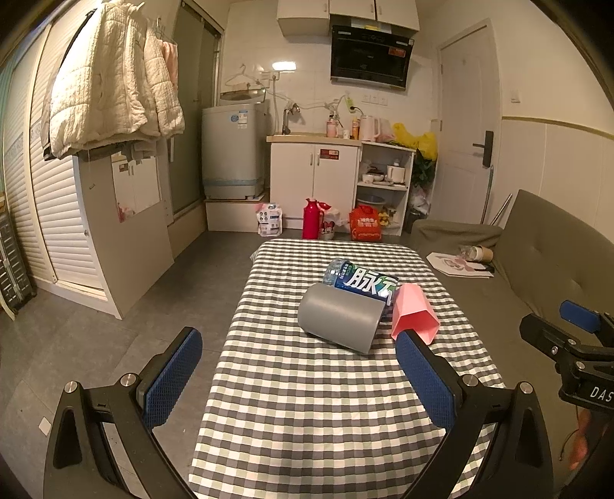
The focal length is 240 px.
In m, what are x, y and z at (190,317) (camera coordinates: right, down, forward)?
(-0.517, 0.264, 1.029)

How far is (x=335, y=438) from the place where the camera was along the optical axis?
0.612 feet

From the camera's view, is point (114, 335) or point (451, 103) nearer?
point (114, 335)

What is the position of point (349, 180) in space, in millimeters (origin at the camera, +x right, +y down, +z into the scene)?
(408, -666, 1802)

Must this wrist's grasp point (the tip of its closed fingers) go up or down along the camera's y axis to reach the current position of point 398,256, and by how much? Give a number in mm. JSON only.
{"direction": "up", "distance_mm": 48}

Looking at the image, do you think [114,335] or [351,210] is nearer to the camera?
[114,335]

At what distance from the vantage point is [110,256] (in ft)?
2.804

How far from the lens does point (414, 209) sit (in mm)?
2083

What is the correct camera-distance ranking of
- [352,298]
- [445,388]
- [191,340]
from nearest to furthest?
[445,388] < [191,340] < [352,298]

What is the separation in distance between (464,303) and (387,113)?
1939mm

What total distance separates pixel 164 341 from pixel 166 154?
1135mm

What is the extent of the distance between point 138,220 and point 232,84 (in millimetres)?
1705

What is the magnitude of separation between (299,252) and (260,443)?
41.2 centimetres

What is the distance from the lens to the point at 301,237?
6.236 ft

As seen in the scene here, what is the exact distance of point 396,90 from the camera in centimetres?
167.5

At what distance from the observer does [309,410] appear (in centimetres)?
21.7

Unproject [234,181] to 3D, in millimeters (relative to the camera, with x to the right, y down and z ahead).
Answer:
(-513, -651, 1773)

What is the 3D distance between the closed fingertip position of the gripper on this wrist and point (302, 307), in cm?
15.9

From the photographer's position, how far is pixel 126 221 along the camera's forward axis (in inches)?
37.29

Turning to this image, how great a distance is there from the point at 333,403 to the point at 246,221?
1.828 metres

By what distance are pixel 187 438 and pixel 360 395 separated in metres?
0.657

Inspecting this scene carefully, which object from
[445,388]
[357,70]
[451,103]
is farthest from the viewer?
[357,70]

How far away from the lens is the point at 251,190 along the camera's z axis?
1813mm

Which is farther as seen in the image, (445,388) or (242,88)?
(242,88)

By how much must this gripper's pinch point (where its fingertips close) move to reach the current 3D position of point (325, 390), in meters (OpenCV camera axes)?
(0.031, 0.112, 0.111)

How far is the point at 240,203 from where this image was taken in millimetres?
1850

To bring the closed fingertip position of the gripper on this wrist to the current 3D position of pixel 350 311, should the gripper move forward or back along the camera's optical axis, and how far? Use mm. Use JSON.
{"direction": "forward", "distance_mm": 139}
